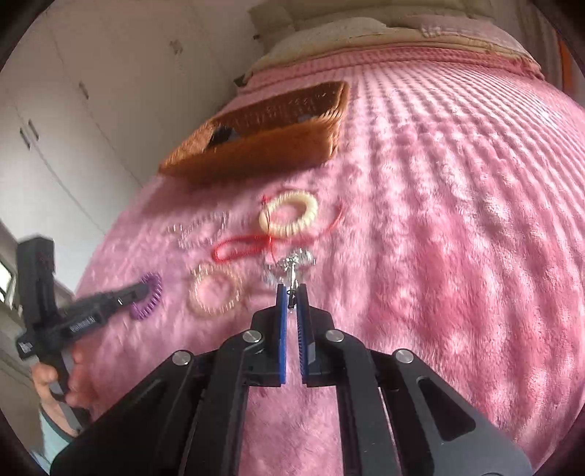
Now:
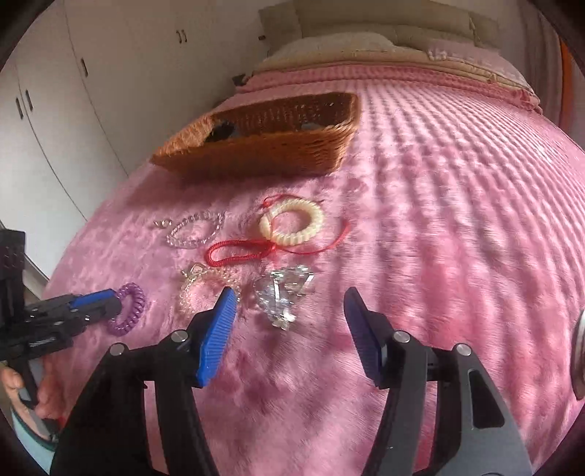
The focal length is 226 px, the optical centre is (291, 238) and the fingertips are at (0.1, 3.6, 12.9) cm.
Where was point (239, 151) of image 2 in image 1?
[237, 152]
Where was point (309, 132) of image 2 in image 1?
[298, 126]
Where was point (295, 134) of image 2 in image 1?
[287, 129]
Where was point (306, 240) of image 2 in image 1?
[302, 229]
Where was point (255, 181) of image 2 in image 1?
[255, 179]
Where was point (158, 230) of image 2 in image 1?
[170, 235]
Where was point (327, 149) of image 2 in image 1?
[318, 140]
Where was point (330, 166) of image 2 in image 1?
[323, 156]
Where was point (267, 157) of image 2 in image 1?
[263, 154]
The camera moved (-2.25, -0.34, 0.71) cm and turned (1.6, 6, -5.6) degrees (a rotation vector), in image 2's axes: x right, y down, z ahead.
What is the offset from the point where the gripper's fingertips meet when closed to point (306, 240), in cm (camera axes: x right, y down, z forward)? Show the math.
Same point in image 1: (302, 229)
Lens distortion: small
With the camera's turn undone = (302, 229) rotated by (-1.6, -6, 5.6) degrees = (279, 235)
Disparity in x = 279 - 306 = -27 px
Pixels from centre = 279 - 291 = -12 px
Depth = (focal length * move right - pixels from centre * move ahead) / disparity = (226 * (-2.25) - (-12) * 0.71) / (-27) = (-508.5 - (-8.52)) / (-27) = -499.98 / (-27) = 18.5 cm
Right of the camera = (x - centre x) * depth / focal length = (306 - 291) * 18.5 / 226 = 1.2 cm
Down from the camera = (y - centre y) * depth / focal length = (240 - 238) * 18.5 / 226 = 0.2 cm
From the fingertips = (right, down, depth) - fingertips = (1.2, 0.2, 18.5) - (0.1, 3.6, 12.9) = (1.1, -3.4, 5.6) cm
Would closing now pinch that exact spot? no
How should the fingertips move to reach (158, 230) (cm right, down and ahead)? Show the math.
Same point in image 1: (170, 235)
Lens distortion: too large to triangulate
Depth ≈ 24.2 cm
Right of the camera ≈ -16.3 cm
Down from the camera ≈ -1.0 cm
From the fingertips = (right, down, depth) - fingertips = (-16.3, -1.0, 24.2) - (0.1, 3.6, 12.9) = (-16.4, -4.6, 11.3) cm
Would closing now pinch that exact spot? no
